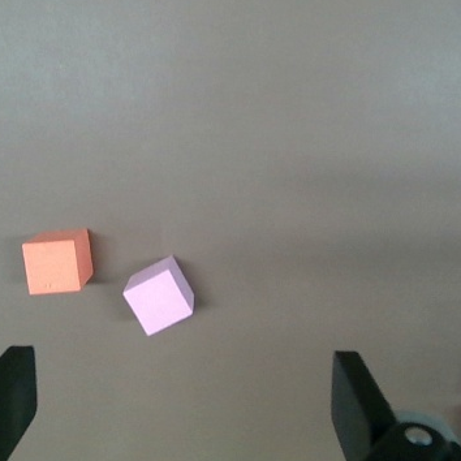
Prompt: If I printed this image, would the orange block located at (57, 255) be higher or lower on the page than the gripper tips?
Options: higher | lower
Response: higher

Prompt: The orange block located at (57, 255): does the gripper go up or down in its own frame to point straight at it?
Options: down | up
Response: down

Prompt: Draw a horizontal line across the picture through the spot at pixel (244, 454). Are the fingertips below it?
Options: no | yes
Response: no

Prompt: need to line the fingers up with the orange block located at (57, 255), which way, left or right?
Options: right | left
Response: left

